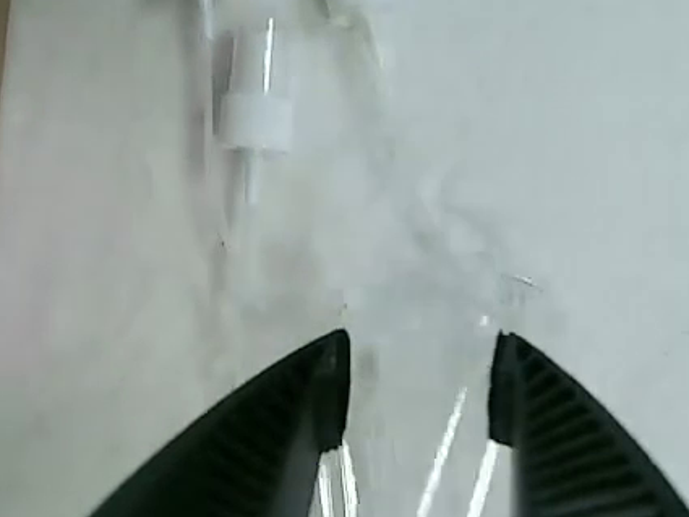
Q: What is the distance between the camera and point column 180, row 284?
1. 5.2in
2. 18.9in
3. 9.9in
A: 3
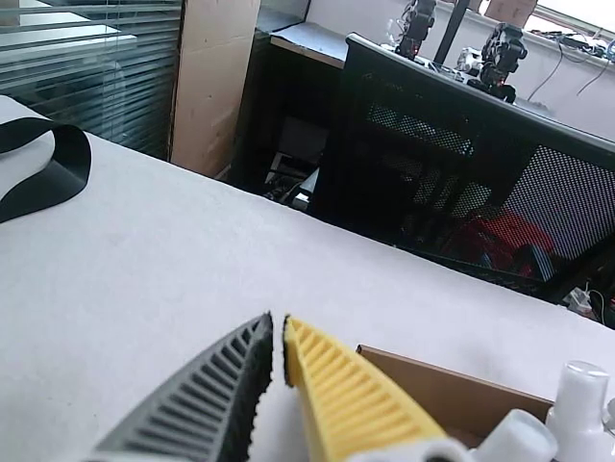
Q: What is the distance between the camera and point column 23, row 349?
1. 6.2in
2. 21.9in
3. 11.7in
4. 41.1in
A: 3
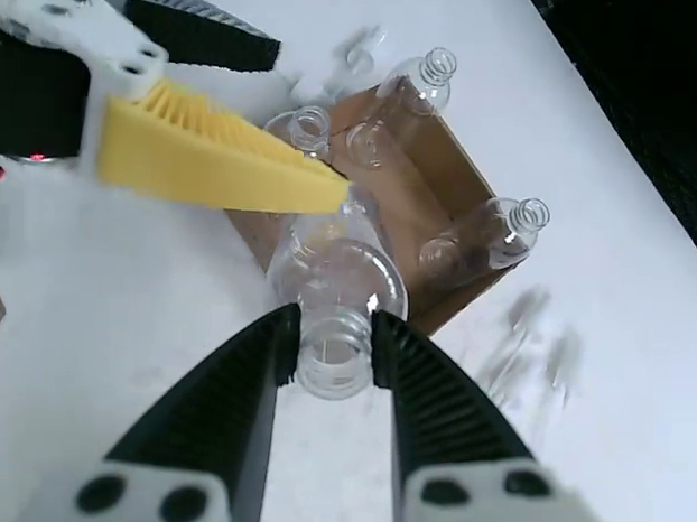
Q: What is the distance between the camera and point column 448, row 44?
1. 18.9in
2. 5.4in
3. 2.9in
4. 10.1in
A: 1
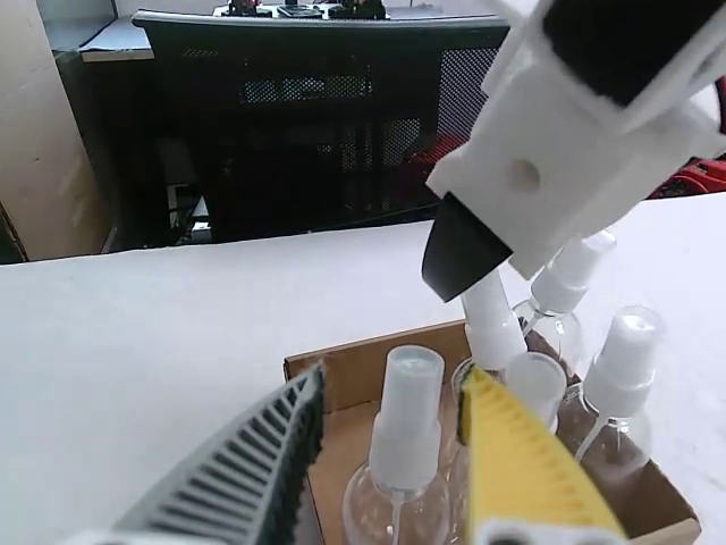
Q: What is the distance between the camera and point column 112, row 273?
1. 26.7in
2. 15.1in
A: 2
